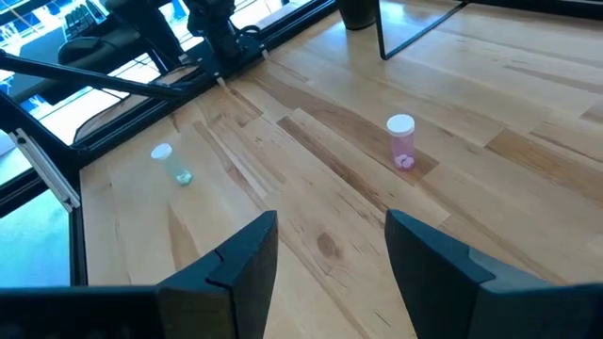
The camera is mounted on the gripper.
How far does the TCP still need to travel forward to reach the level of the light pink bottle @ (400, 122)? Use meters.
To be level with the light pink bottle @ (400, 122), the gripper must still advance 0.205 meters.

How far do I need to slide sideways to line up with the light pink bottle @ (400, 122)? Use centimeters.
Measured sideways from the fingers, the position of the light pink bottle @ (400, 122) is 8.2 centimeters right.

